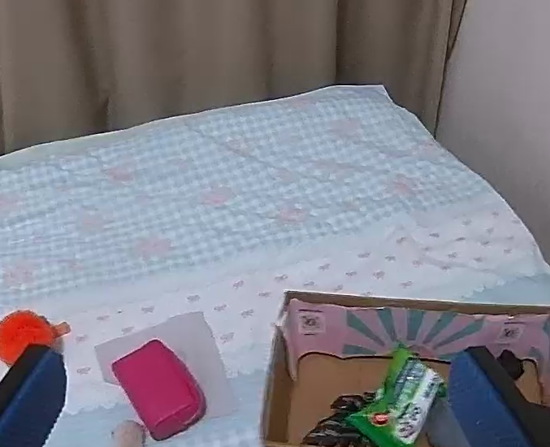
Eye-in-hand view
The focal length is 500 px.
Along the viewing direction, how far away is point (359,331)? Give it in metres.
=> 0.509 m
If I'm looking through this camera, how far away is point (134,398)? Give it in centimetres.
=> 47.2 cm
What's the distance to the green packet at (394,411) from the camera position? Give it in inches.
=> 16.5 in
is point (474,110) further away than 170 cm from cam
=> no
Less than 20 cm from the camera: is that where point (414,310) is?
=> no
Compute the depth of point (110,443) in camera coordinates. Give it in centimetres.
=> 45.5 cm
